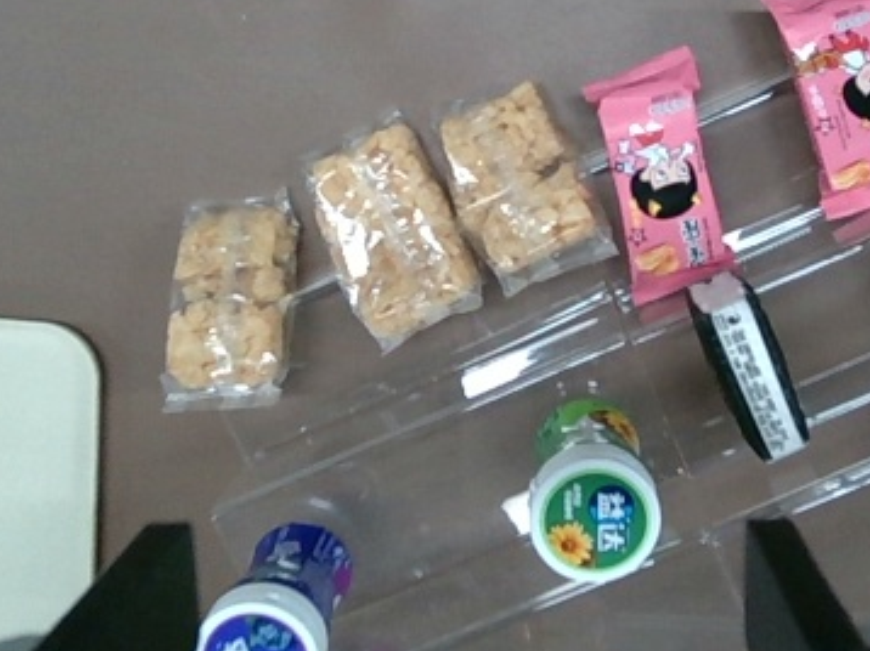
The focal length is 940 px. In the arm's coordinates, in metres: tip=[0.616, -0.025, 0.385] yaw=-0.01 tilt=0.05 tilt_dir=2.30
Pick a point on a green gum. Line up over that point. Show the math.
Green gum: pixel (591, 504)
Spot straight below the gripper: (546, 253)
Error right in the image ≈ 0.021 m
Error up in the image ≈ -0.091 m
Image right, in the arm's axes = (cos(yaw), sin(yaw)) = (cos(-0.01), sin(-0.01)) = (1.000, -0.010)
Image up, in the arm's axes = (-sin(yaw), cos(yaw)) = (0.010, 1.000)
Move = error right · image right + error up · image up = 0.021 · (1.000, -0.010) + (-0.091) · (0.010, 1.000) = (0.020, -0.091) m
New position = tip + move = (0.616, -0.025) + (0.020, -0.091) = (0.636, -0.116) m
Length of the move = √(0.020² + (-0.091)²) = 0.093 m
Lined up before the move (within 0.02 m)? 0.093 ≥ 0.02, so no
